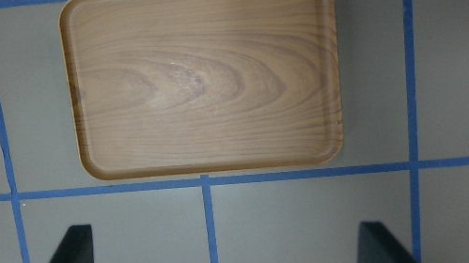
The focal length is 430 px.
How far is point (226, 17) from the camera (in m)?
0.487
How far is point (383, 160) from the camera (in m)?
0.502
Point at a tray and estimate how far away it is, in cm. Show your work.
Pixel: (203, 76)
Endpoints: (70, 87), (338, 63)
Size in the image = √((338 - 70)² + (87 - 63)²) = 269 px
Physical size ≈ 30.8 cm
Depth = focal length × physical size / size in the image = 430 × 30.8 / 269 = 49.2 cm
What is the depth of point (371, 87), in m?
0.490
